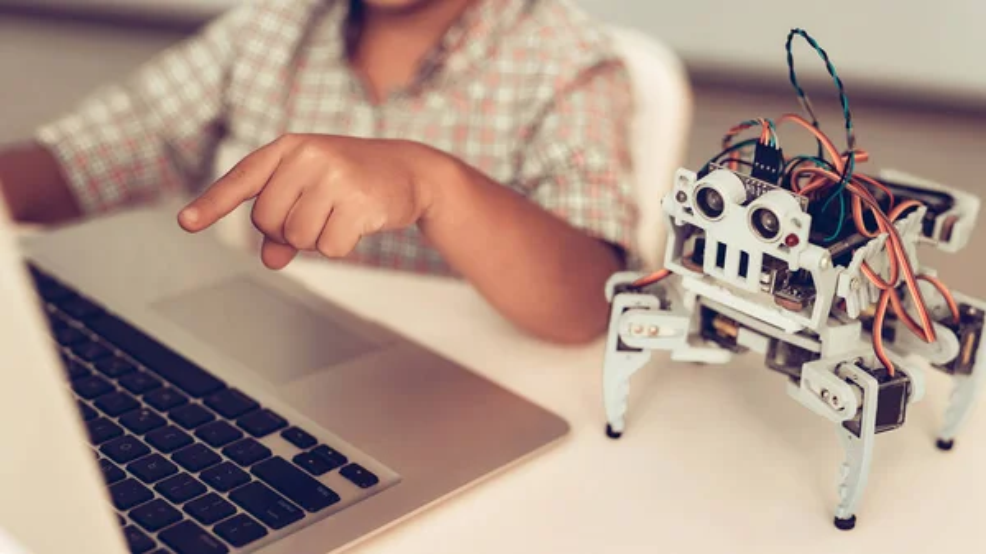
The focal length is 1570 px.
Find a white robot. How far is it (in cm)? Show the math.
Pixel: (801, 306)
Edges: (613, 277), (985, 349)
Apparent size = √((985 − 613)² + (349 − 277)²) = 379 px
Physical size ≈ 14.0 cm
Distance from the camera = focal length × physical size / apparent size = 1570 × 14.0 / 379 = 58.0 cm
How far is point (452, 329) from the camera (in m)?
0.760
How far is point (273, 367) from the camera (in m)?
0.694
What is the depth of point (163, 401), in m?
0.645
